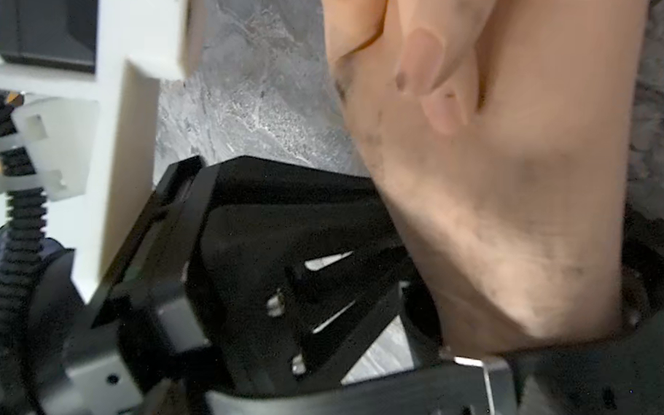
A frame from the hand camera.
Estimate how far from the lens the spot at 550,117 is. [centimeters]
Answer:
about 9.2 centimeters
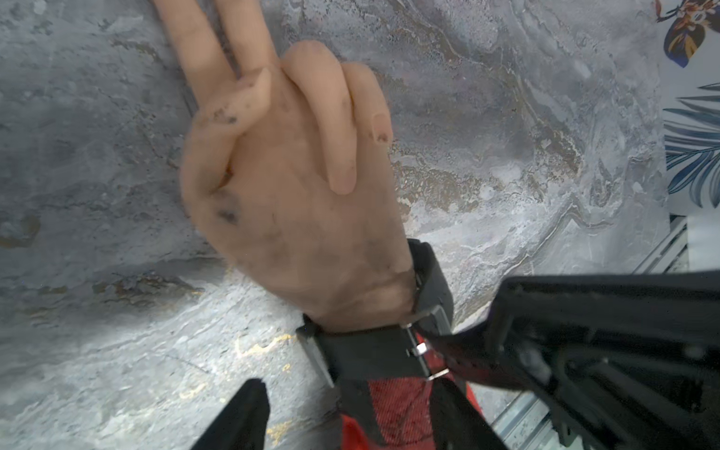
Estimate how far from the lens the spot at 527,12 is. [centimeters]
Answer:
about 26.4 centimeters
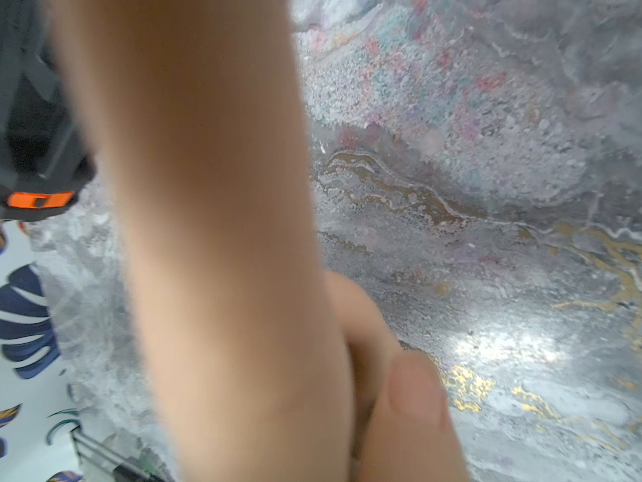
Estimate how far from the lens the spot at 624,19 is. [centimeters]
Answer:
about 10.2 centimeters
